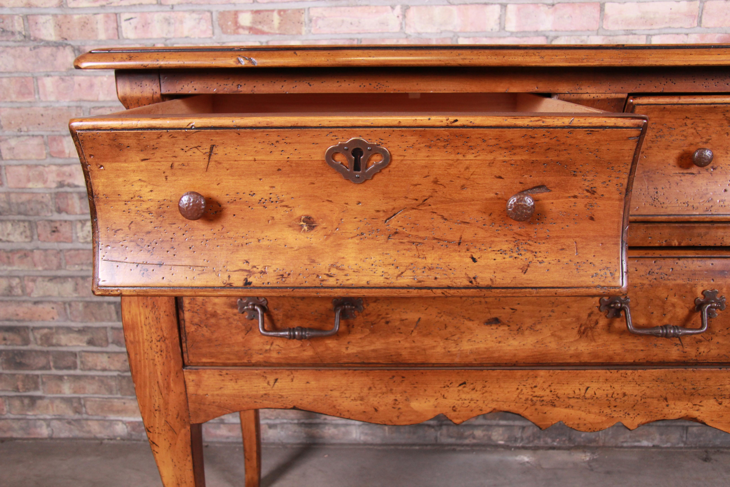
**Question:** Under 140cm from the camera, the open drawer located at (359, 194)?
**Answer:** yes

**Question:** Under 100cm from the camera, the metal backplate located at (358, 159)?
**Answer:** yes

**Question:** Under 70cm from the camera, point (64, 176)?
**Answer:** no

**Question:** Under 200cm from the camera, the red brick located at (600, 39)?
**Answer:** yes

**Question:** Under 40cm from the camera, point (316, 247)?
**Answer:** no

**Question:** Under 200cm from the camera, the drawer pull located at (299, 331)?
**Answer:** yes

